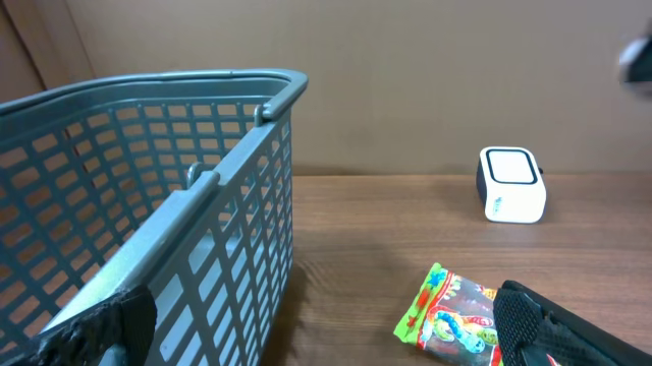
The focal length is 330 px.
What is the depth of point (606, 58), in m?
0.566
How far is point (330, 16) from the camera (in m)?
0.569
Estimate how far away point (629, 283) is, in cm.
42.9
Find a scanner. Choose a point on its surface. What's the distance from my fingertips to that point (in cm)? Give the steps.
Where the fingertips would meet: pixel (324, 300), depth: about 9.5 cm
Scanner: pixel (511, 185), depth: about 53.4 cm
Forward = object depth - fingertip depth = 53.4 - 9.5 = 43.9 cm
Right of the fingertips: about 30.1 cm
Down from the fingertips: about -3.1 cm
Distance = sqrt(forward^2 + right^2 + down^2) = sqrt(43.9^2 + 30.1^2 + (-3.1)^2) = 53.3 cm
